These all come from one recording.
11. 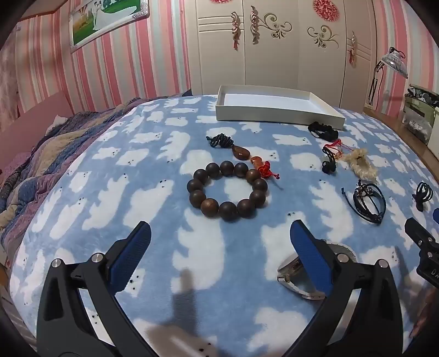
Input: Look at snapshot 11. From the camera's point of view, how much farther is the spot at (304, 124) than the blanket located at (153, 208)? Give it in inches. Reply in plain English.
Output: From the viewpoint, the spot at (304, 124) is farther than the blanket located at (153, 208) by approximately 6.4 inches.
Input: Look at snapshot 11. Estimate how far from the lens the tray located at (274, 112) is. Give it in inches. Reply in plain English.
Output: The distance from the camera to the tray located at (274, 112) is 13.4 inches.
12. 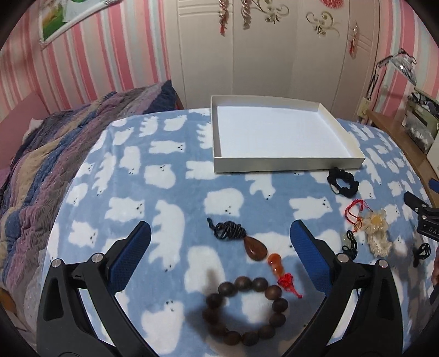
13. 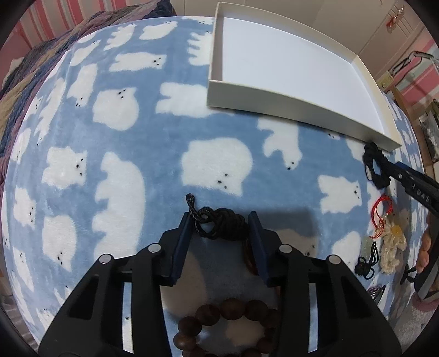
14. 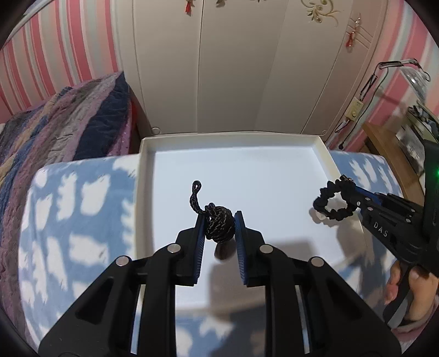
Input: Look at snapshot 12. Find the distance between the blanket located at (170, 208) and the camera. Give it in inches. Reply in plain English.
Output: The range from the camera to the blanket located at (170, 208) is 9.3 inches.
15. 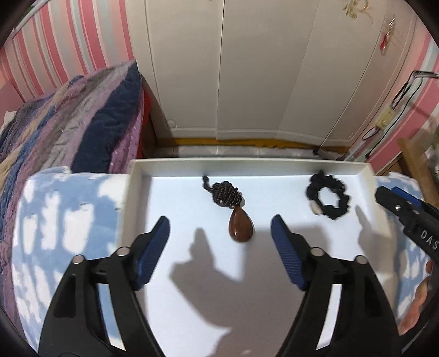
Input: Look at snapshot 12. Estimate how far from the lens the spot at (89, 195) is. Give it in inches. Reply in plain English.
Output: The image puts the spot at (89, 195) at a depth of 9.7 inches.
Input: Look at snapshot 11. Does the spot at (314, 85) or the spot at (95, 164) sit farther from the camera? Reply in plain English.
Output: Checking the spot at (314, 85) against the spot at (95, 164), the farther from the camera turns out to be the spot at (314, 85).
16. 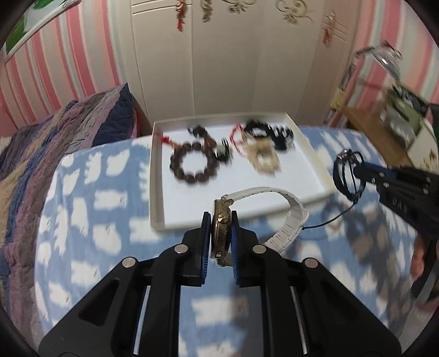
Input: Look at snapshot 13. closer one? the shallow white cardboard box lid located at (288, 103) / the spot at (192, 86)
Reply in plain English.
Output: Between the shallow white cardboard box lid located at (288, 103) and the spot at (192, 86), the one more in the foreground is the shallow white cardboard box lid located at (288, 103).
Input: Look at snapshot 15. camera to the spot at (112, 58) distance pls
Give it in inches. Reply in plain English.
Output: The spot at (112, 58) lies at roughly 38.0 inches from the camera.
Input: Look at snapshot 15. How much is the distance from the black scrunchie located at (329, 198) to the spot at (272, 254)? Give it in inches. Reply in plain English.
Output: The black scrunchie located at (329, 198) and the spot at (272, 254) sit about 4.3 inches from each other.
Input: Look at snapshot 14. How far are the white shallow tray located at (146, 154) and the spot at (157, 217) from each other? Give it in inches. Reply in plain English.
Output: The distance of the white shallow tray located at (146, 154) from the spot at (157, 217) is about 3.8 inches.
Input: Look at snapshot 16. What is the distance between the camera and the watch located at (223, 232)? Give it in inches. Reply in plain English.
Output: The image puts the watch located at (223, 232) at a depth of 4.1 inches.
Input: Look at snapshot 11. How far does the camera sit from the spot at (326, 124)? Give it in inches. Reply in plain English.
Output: The spot at (326, 124) lies at roughly 13.4 inches from the camera.
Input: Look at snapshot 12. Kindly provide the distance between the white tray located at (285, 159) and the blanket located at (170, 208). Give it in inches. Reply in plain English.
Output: The segment joining the white tray located at (285, 159) and the blanket located at (170, 208) has a length of 7.7 inches.
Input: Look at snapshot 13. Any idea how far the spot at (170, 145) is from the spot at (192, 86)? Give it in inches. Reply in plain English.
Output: From the spot at (170, 145) to the spot at (192, 86) it is 2.7 inches.
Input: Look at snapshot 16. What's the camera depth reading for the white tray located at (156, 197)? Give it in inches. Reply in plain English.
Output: The scene depth at the white tray located at (156, 197) is 10.4 inches.
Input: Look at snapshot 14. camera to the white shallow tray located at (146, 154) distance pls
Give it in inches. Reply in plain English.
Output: The camera's distance to the white shallow tray located at (146, 154) comes out to 9.5 inches.
